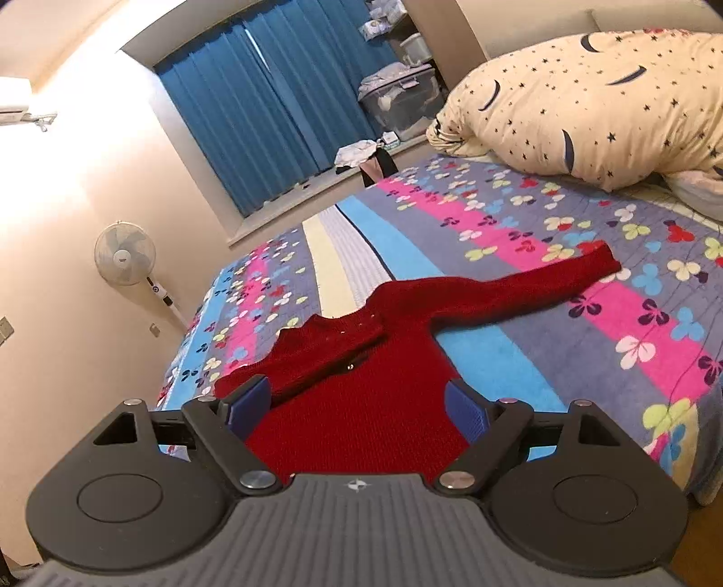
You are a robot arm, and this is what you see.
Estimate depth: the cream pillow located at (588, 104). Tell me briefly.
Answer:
That's 1.9ft.
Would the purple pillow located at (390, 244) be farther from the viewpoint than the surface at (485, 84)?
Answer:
I can't see the purple pillow here.
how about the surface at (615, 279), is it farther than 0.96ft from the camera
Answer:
yep
